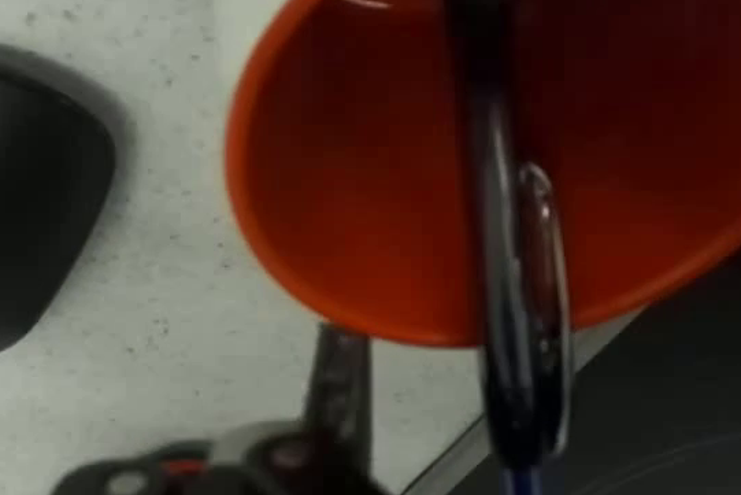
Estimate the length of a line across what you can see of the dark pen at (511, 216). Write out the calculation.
Actual size ~ 1.4 cm
Edges: (469, 220), (557, 212)
Apparent size = sqrt((557 - 469)**2 + (220 - 212)**2) = 88 px
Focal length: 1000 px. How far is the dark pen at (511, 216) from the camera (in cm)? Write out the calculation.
Distance = focal length * actual size / apparent size = 1000 * 1.4 / 88 = 15.9 cm
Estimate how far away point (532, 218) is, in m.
0.157
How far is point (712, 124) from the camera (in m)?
0.153
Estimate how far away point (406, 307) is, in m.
0.156
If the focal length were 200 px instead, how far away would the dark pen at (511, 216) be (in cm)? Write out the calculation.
Distance = focal length * actual size / apparent size = 200 * 1.4 / 88 = 3.2 cm
